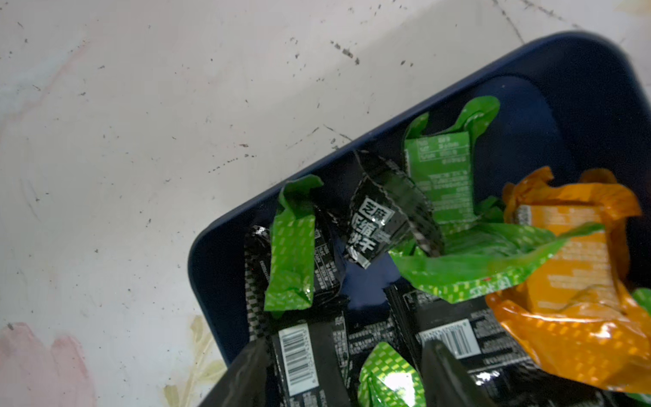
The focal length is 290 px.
Q: Tell which is farther away: point (x=411, y=164) or the box at (x=599, y=77).
A: point (x=411, y=164)
Q: Find how much deeper point (x=83, y=206) is than point (x=254, y=158) in this image. In centimetres, please.
A: 3.6 cm
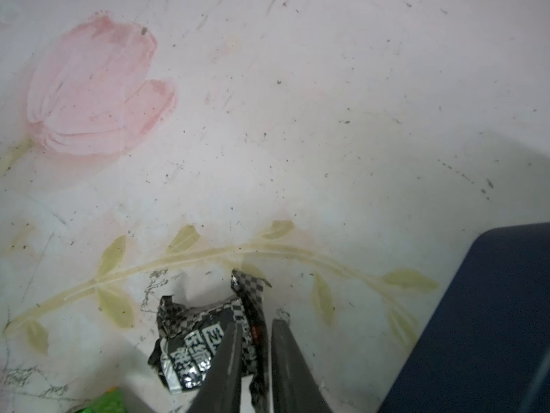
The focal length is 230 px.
Q: Tell which is farther away: point (x=404, y=36) or the black checked cookie at (x=191, y=350).
A: point (x=404, y=36)
